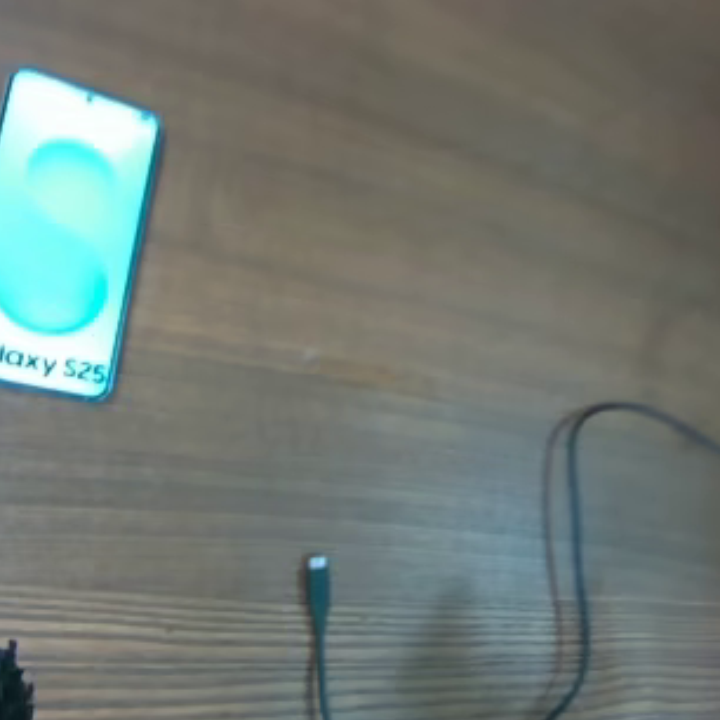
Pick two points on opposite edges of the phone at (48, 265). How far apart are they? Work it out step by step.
Physical size: about 14.7 cm
Opposite edges: (26, 385), (82, 87)
Size in pixels = sqrt((82 - 26)^2 + (385 - 87)^2) = 303 px
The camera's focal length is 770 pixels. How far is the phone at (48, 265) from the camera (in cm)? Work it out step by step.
Depth = focal length * physical size / size in pixels = 770 * 14.7 / 303 = 37.4 cm
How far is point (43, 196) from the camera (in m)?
0.354
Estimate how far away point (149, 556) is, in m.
0.372
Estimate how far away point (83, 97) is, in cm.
36.5
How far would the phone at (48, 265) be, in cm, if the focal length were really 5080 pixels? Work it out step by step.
Depth = focal length * physical size / size in pixels = 5080 * 14.7 / 303 = 246.5 cm
